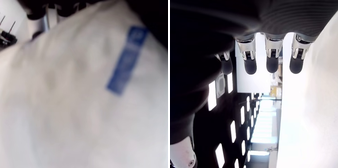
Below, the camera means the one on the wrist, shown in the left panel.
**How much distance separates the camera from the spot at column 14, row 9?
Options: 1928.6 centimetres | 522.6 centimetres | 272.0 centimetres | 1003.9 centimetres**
522.6 centimetres

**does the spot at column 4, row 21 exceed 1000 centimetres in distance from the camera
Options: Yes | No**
No

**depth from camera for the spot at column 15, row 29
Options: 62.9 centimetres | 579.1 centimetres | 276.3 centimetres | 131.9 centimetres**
579.1 centimetres

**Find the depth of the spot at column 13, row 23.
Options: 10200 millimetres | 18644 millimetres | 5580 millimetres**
5580 millimetres

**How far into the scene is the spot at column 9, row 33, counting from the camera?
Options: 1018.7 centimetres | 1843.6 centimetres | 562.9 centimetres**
562.9 centimetres

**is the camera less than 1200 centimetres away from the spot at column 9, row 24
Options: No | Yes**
Yes

